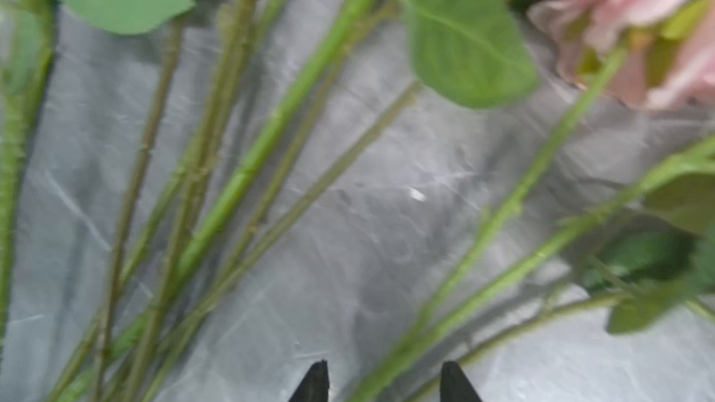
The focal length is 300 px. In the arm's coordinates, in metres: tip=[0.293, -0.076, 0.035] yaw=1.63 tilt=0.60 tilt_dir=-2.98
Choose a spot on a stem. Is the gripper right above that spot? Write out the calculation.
Stem: at (114, 287)
Spot straight below the gripper: (387, 354)
Offset right in the picture ~ -0.116 m
Offset up in the picture ~ 0.025 m
Picture right, in the arm's axes = (cos(yaw), sin(yaw)) = (cos(1.63), sin(1.63)) = (-0.059, 0.998)
Picture up, in the arm's axes = (-sin(yaw), cos(yaw)) = (-0.998, -0.059)
Move = offset right * picture right + offset up * picture up = -0.116 * (-0.059, 0.998) + 0.025 * (-0.998, -0.059) = (-0.018, -0.117) m
Target = tip + move = (0.293, -0.076) + (-0.018, -0.117) = (0.275, -0.193) m
Length of the move = sqrt((-0.018)**2 + (-0.117)**2) = 0.118 m
Lined up (within 0.02 m)? 0.118 >= 0.02, so no
